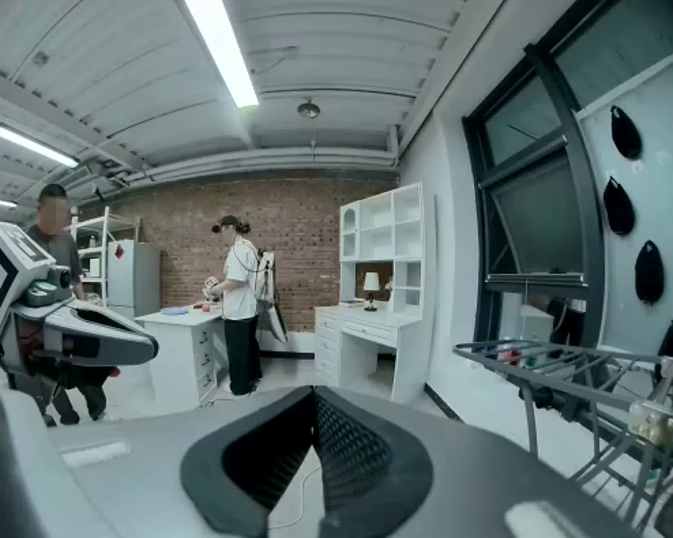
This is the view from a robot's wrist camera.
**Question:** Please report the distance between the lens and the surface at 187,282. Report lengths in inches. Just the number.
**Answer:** 96.3

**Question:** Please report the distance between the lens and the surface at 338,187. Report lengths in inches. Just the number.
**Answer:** 102.3

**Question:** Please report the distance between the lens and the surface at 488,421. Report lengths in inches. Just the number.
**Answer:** 36.8

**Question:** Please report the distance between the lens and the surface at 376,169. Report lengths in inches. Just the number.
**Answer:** 101.9

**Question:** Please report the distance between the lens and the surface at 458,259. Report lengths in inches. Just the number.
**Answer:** 60.8

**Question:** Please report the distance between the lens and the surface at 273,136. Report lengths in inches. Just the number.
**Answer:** 92.1

